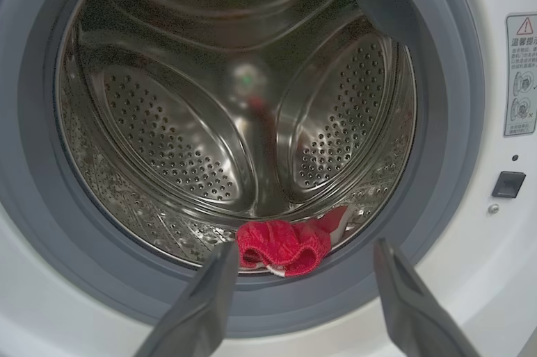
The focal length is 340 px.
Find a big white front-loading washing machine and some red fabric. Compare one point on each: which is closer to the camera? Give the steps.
Big white front-loading washing machine: at (151, 110), depth ~ 50.0 cm
Red fabric: at (284, 245), depth ~ 33.5 cm
Comparison: 33.5 < 50.0
Closer: red fabric
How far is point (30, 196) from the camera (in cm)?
21.7
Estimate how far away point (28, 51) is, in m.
0.18
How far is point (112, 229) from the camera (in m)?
0.31
